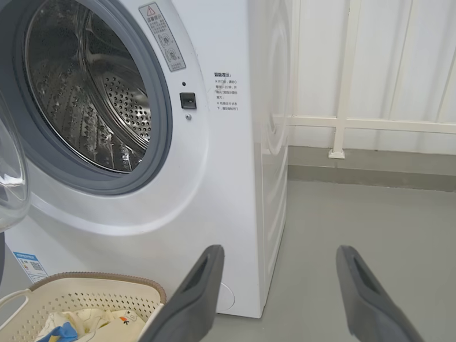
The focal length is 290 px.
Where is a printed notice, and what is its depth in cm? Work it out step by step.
Location: (226, 84)
Opposite edges: (225, 72), (226, 110)
Apparent size = sqrt((226 - 225)^2 + (110 - 72)^2) = 38 px
Real size ≈ 4.5 cm
Depth = focal length * real size / apparent size = 290 * 4.5 / 38 = 34.3 cm
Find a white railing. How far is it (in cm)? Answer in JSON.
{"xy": [341, 122], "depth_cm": 115.7}
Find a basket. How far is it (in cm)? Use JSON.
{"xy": [66, 292], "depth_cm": 56.2}
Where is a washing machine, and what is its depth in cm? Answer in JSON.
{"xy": [174, 145], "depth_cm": 43.4}
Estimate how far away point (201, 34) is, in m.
0.34
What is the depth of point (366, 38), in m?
1.04
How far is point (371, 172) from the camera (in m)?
1.15
